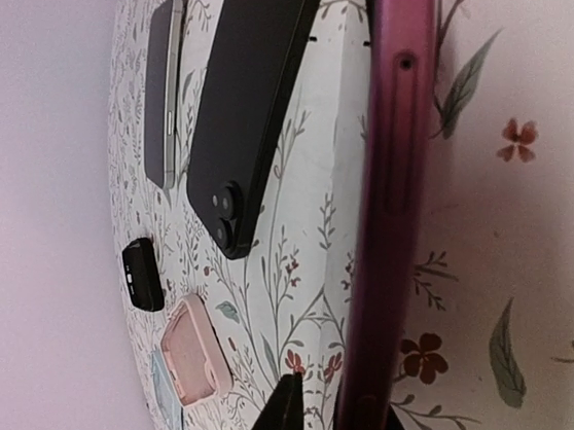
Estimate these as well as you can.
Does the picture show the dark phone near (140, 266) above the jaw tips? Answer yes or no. Yes.
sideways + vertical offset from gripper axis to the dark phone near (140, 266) Left: 7.7 in; down: 4.3 in.
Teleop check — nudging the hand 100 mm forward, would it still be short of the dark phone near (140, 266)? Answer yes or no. Yes.
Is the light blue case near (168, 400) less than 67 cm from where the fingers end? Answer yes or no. Yes.
